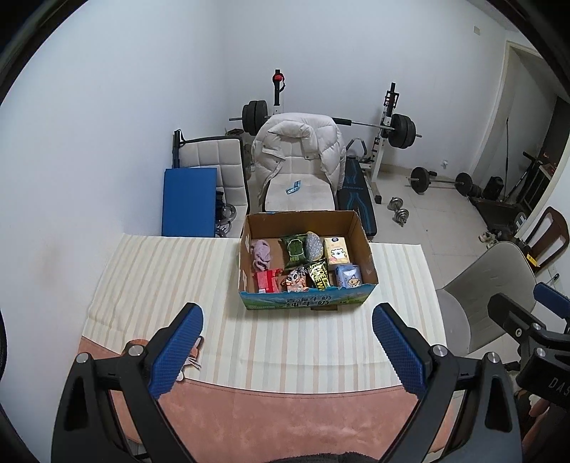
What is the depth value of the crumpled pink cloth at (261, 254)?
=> Around 59.8 cm.
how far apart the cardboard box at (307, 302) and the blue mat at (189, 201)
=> Around 81.6 cm.
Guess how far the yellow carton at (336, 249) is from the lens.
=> Around 60.6 cm.
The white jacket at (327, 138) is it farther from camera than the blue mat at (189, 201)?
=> Yes.
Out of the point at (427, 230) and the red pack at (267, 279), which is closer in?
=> The red pack at (267, 279).
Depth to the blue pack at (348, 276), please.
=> Around 57.0 cm.
